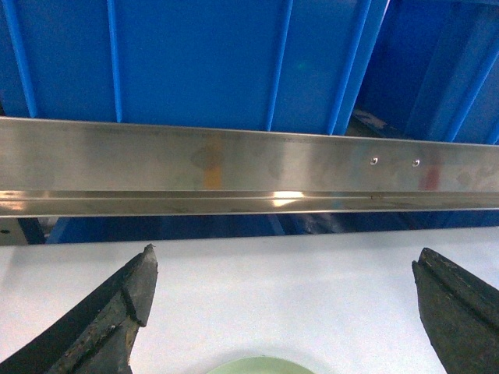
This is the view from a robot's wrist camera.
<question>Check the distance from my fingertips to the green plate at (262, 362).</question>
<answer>0.236 m.</answer>
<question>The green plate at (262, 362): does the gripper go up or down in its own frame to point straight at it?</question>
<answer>Down.</answer>
